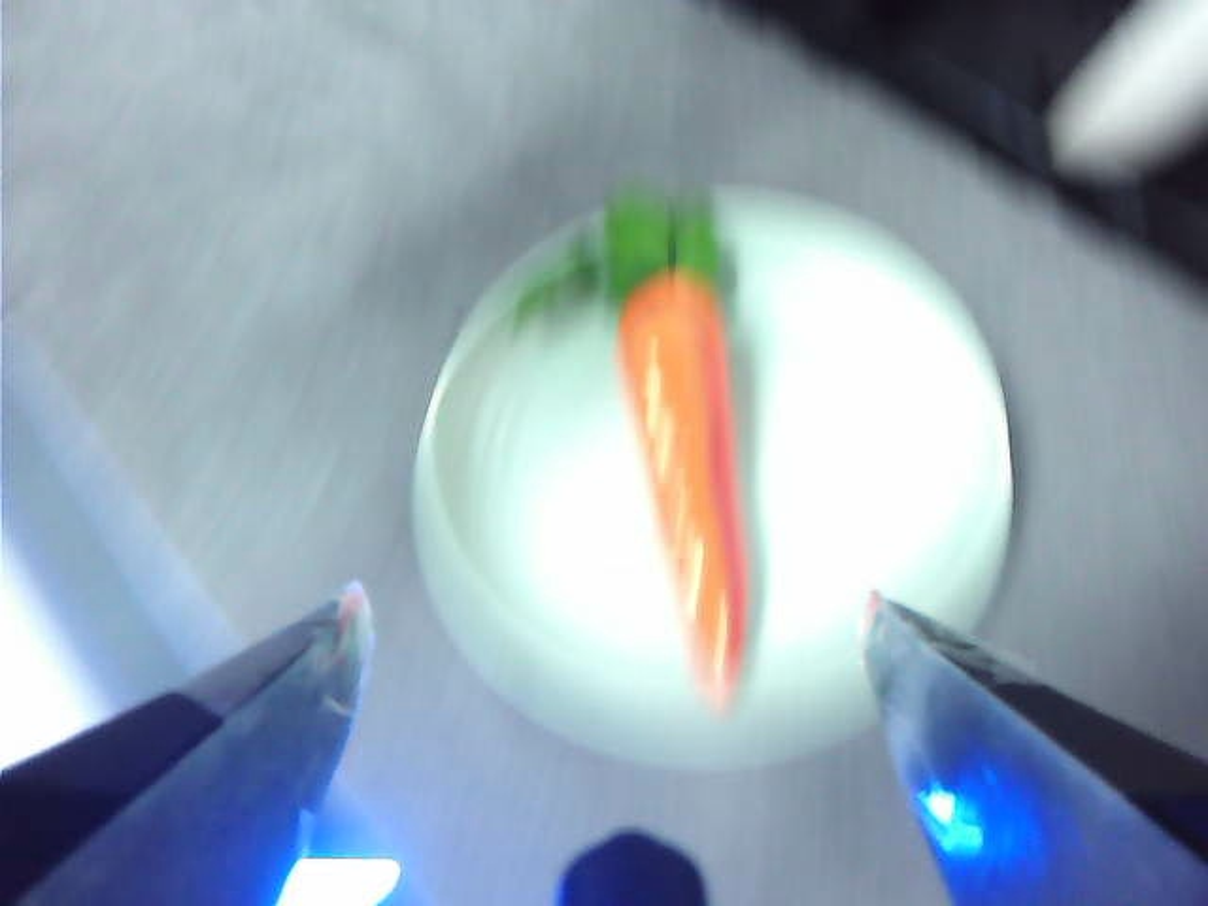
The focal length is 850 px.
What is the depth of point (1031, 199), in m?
0.333
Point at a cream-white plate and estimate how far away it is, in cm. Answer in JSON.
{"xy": [865, 382], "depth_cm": 30.9}
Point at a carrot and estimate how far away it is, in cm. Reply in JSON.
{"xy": [661, 265], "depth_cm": 29.8}
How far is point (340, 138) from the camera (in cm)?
39.0
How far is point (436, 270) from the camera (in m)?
0.357
